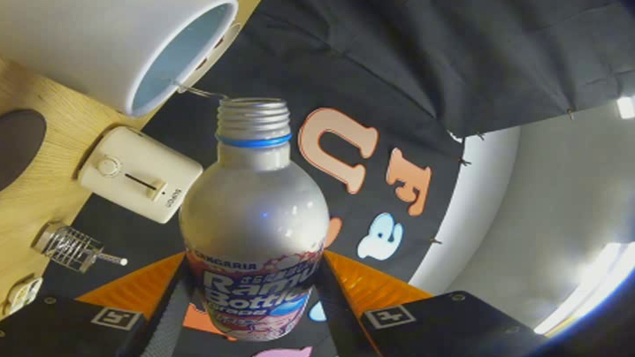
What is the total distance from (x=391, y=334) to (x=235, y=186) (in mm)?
80

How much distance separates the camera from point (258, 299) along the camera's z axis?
0.381 ft

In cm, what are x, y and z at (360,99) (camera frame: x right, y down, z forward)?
(13.3, -25.8, 81.3)

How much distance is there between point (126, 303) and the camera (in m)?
0.081

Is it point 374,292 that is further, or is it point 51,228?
point 51,228

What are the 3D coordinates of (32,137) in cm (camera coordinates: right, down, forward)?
(-21.4, -3.1, 13.9)

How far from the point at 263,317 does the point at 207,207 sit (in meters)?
0.072

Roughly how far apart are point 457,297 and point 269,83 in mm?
699

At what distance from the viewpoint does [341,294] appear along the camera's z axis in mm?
108

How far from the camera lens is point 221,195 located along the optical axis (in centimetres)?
10.2

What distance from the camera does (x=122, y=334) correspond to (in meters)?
0.057

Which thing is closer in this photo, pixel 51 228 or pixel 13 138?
pixel 13 138

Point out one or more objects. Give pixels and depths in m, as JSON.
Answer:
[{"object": "bottle", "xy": [254, 229], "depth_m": 0.101}, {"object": "cup", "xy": [105, 31], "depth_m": 0.061}]

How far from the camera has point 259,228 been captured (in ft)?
0.331

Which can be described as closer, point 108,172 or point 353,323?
point 353,323

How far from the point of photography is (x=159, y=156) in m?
0.364

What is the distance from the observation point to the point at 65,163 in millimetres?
247
